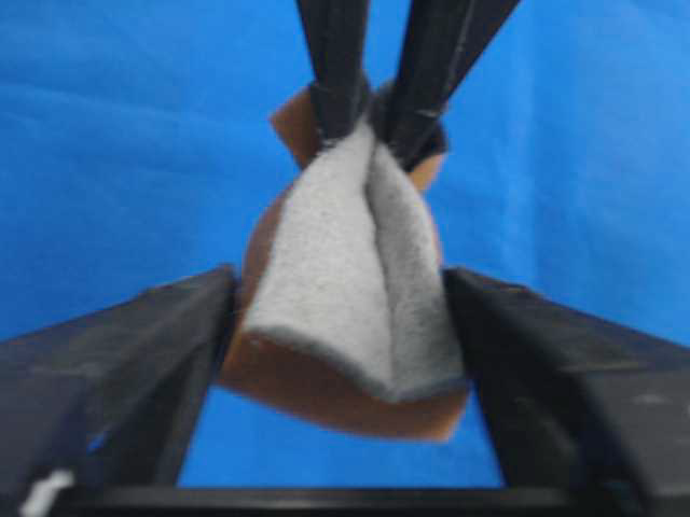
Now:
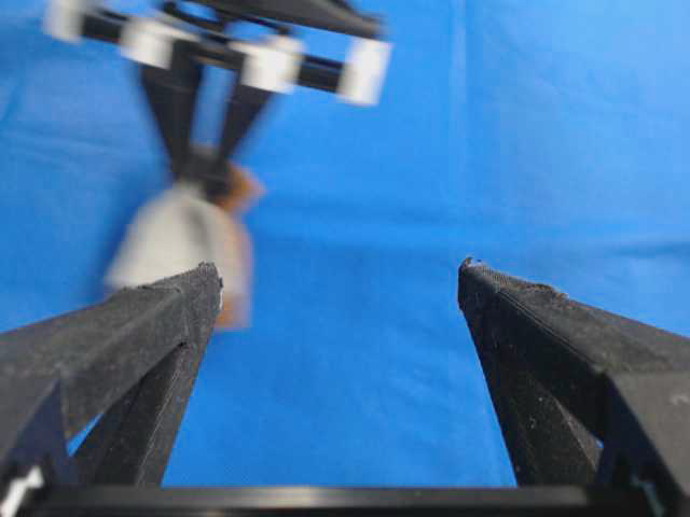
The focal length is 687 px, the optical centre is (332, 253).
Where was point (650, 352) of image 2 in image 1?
on the gripper
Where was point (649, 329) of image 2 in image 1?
on the gripper
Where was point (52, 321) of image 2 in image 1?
on the gripper
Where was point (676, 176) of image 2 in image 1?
out of view
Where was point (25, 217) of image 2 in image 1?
out of view
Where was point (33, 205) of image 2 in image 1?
out of view
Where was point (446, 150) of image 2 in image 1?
[506, 101]
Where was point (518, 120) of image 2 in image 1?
[599, 58]
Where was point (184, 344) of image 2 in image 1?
on the gripper
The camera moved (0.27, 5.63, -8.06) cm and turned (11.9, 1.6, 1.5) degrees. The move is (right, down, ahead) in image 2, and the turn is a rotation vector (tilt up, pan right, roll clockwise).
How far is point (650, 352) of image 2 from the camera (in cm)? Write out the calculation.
Same point in image 1: it moves with the camera, so can't triangulate
Depth by eye ≈ 10.0 cm
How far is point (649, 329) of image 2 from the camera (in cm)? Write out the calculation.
Same point in image 1: it moves with the camera, so can't triangulate
Depth by eye ≈ 11.1 cm
